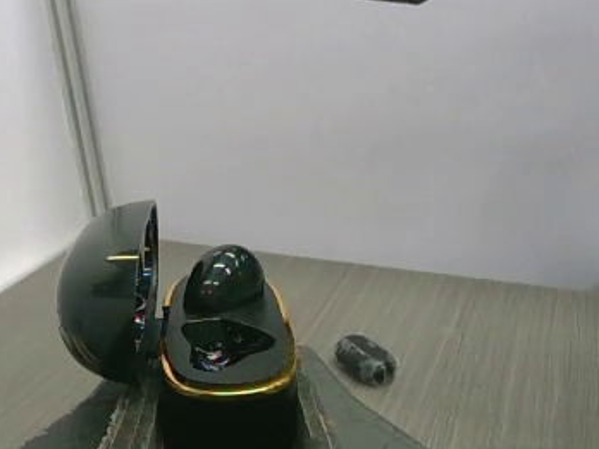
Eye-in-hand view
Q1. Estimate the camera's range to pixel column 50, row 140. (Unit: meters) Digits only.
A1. 0.937

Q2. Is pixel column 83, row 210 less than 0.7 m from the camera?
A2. No.

